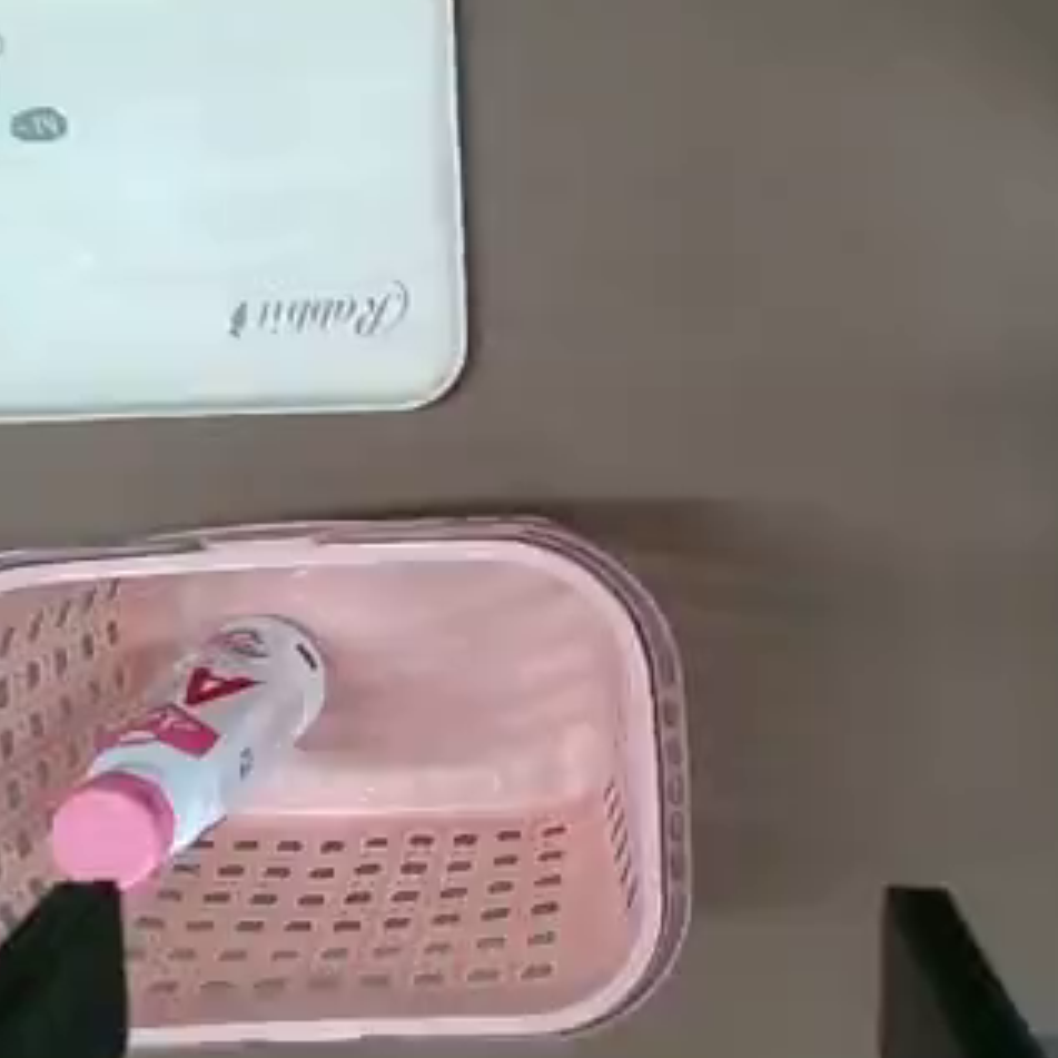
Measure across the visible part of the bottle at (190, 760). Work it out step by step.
Real size ≈ 5.1 cm
Edge pixels: (141, 715), (237, 803)
Size in the image = √((237 − 141)² + (803 − 715)²) = 130 px
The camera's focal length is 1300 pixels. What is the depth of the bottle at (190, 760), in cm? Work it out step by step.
Distance from the camera = focal length × real size / size in the image = 1300 × 5.1 / 130 = 51.0 cm
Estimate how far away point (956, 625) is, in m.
0.64
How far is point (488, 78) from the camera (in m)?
0.61
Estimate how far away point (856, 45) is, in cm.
59.9
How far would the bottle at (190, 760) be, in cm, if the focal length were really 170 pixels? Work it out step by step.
Distance from the camera = focal length × real size / size in the image = 170 × 5.1 / 130 = 6.7 cm
